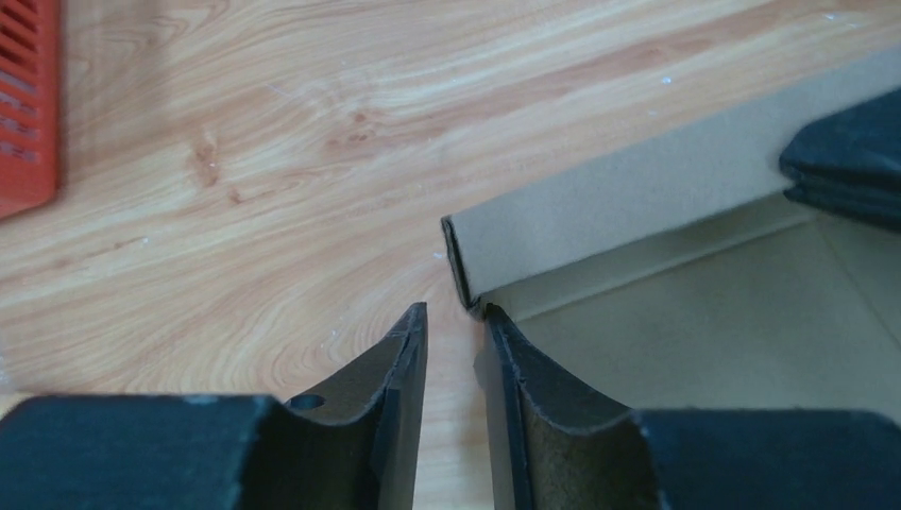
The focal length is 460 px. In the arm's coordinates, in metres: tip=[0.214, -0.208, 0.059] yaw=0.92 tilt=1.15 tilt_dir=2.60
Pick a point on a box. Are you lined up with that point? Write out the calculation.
Box: pixel (708, 296)
Going straight down, the gripper lands at: (482, 328)
Gap right in the image ~ 0.091 m
Gap up in the image ~ 0.010 m
Image right, in the arm's axes = (cos(yaw), sin(yaw)) = (cos(0.92), sin(0.92)) = (0.606, 0.796)
Image up, in the arm's axes = (-sin(yaw), cos(yaw)) = (-0.796, 0.606)
Move = gap right * image right + gap up * image up = 0.091 * (0.606, 0.796) + 0.010 * (-0.796, 0.606) = (0.047, 0.078) m
Target = tip + move = (0.214, -0.208) + (0.047, 0.078) = (0.261, -0.130) m
Distance to move = sqrt(0.047**2 + 0.078**2) = 0.091 m
Lined up (within 0.02 m)? 0.091 >= 0.02, so no
